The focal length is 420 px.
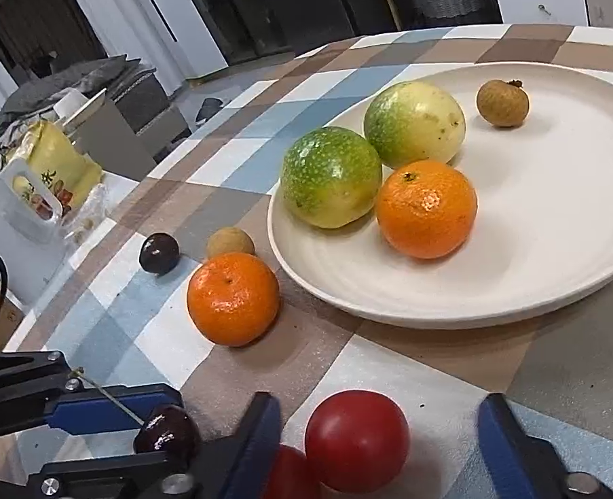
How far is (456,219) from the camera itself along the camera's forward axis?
0.162 metres

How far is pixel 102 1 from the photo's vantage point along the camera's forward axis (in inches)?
112.26

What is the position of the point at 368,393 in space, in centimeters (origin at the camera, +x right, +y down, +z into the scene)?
(1.8, 4.4, 12.1)

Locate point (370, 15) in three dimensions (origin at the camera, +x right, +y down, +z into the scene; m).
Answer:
(0.277, -1.221, 1.900)

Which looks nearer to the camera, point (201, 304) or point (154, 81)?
point (201, 304)

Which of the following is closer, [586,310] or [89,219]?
[586,310]

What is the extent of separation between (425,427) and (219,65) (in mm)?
3453

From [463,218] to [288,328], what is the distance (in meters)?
0.096

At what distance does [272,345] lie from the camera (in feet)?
0.641

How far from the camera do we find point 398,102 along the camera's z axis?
20.1 centimetres

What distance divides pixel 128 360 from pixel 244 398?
110 millimetres

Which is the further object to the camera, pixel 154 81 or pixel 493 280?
pixel 154 81

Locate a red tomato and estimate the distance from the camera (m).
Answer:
(358, 440), 0.109 m

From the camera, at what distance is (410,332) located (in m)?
0.165

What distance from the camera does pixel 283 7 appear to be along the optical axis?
7.054 ft

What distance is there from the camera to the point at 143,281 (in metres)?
0.305

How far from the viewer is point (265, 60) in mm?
2740

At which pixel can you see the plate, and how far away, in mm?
(597, 211), 156 mm

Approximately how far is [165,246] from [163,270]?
0.018 meters
